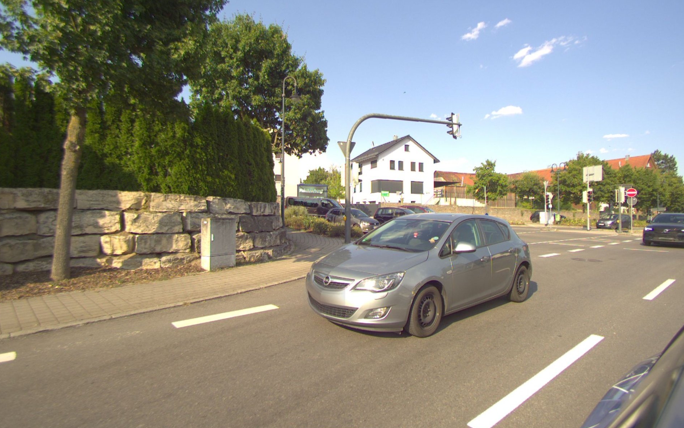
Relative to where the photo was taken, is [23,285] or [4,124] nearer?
[23,285]

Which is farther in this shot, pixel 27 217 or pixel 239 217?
pixel 239 217

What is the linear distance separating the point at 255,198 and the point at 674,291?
1015 centimetres

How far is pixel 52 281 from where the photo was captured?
21.1 ft

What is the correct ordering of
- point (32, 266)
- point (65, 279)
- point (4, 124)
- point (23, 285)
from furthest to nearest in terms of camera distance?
point (4, 124) → point (32, 266) → point (65, 279) → point (23, 285)

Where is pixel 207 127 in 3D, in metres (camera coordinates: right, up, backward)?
(-3.75, 2.31, -9.86)

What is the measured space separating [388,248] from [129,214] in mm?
6367

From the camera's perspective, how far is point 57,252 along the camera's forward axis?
667 cm

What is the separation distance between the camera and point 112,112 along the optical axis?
8.78m

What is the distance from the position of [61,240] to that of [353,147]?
10.9 m

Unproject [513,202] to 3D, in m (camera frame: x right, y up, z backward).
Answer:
(28.25, 1.89, -59.55)

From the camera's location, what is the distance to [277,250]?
430 inches

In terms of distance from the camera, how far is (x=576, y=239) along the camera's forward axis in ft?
66.1

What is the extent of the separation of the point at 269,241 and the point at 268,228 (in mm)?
475

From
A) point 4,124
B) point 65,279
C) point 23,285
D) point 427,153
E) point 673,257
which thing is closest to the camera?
point 23,285

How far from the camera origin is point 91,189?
8292mm

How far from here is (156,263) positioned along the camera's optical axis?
26.2 feet

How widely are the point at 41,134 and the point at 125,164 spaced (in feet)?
5.71

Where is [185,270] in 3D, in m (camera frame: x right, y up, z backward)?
(-3.48, -1.21, -7.89)

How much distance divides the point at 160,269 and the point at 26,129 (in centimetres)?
421

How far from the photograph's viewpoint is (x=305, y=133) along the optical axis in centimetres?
1648

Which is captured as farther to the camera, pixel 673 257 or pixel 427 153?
pixel 427 153

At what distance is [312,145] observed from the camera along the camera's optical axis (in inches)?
707
